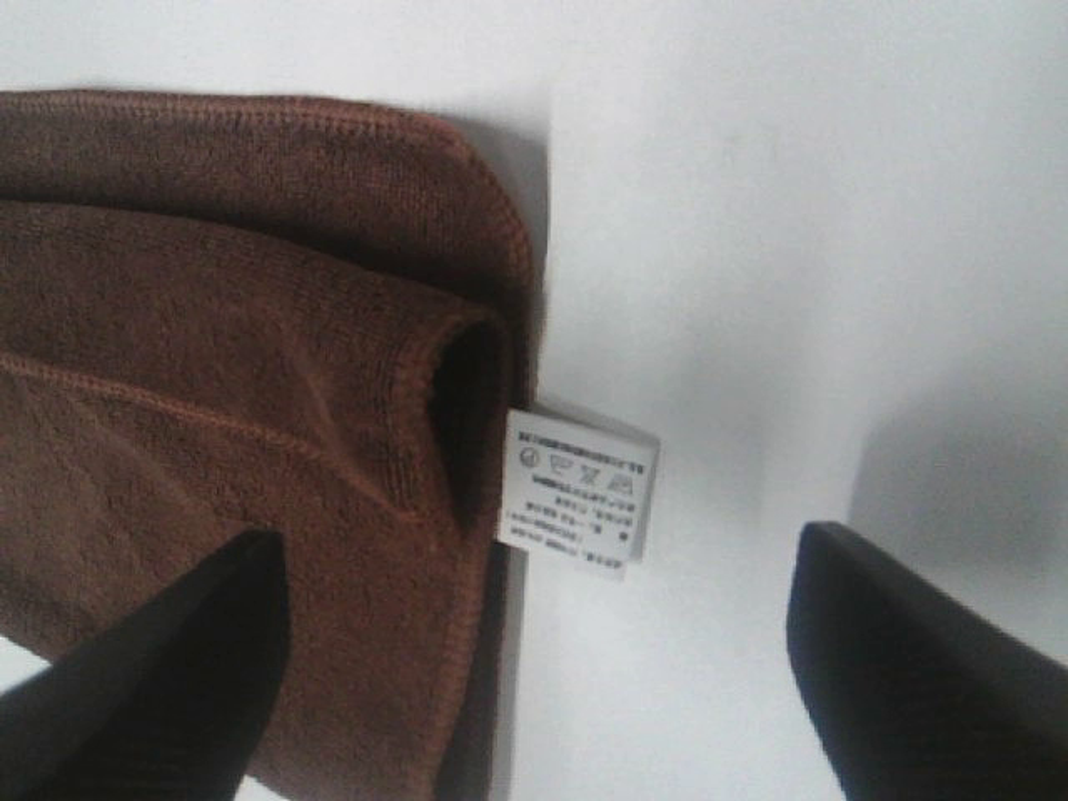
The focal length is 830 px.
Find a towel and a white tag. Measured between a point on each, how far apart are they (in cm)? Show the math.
Towel: pixel (264, 296), depth ≈ 14.5 cm
White tag: pixel (576, 479), depth ≈ 13.9 cm
Offset across the image ≈ 6.2 cm
Depth offset = 14.5 - 13.9 = 0.6 cm
Distance = √(offset across the image² + depth offset²) = √(6.2² + 0.6²) = 6.2 cm
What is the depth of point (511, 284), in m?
0.139
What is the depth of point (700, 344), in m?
0.127
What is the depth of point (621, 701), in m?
0.142
